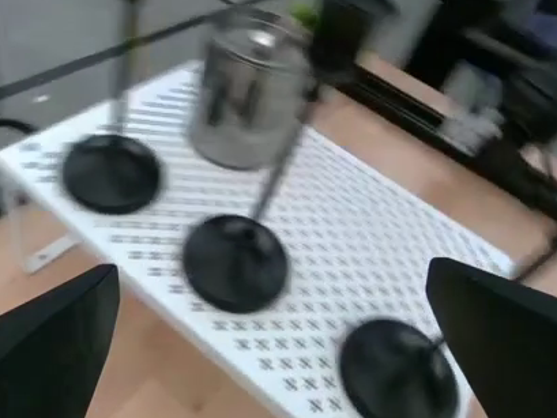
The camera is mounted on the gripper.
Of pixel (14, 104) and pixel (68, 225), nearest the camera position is pixel (68, 225).
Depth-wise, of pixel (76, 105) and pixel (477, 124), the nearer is pixel (477, 124).
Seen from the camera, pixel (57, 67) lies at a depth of 6.3 ft.
